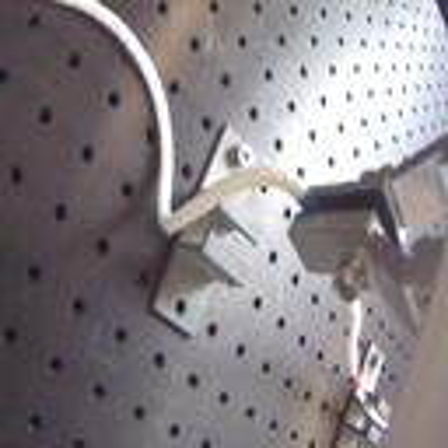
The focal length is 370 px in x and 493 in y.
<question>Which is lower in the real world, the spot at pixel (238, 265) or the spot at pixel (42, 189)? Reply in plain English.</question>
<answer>It's the spot at pixel (42, 189).</answer>
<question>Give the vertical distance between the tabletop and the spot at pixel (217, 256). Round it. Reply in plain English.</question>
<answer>It's 1 inch up.</answer>
